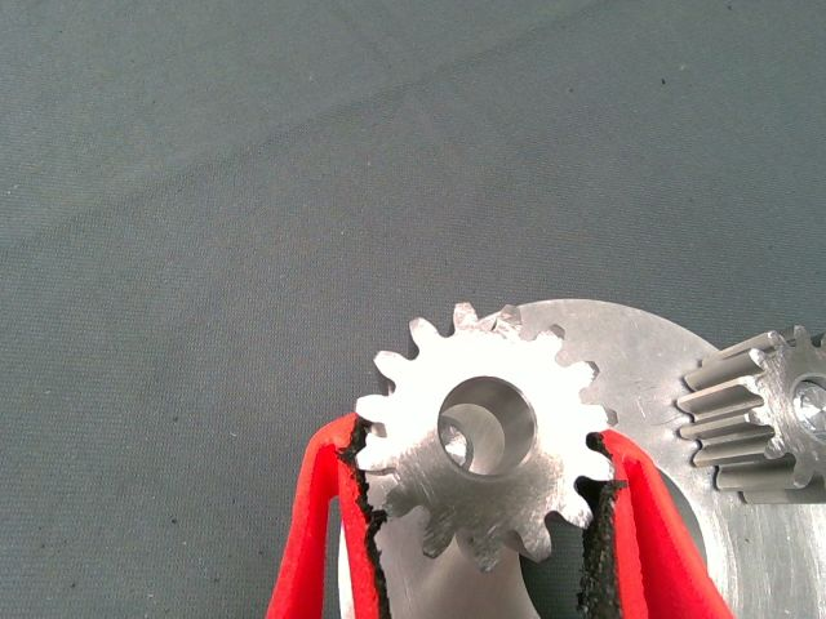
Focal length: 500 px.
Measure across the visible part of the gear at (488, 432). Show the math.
Physical size: about 3.6 cm
Opposite edges: (399, 516), (560, 366)
Size in the image = sqrt((560 - 399)^2 + (516 - 366)^2) = 220 px
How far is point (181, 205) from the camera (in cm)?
14.4
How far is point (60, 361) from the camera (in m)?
0.12
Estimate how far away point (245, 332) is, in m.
0.13
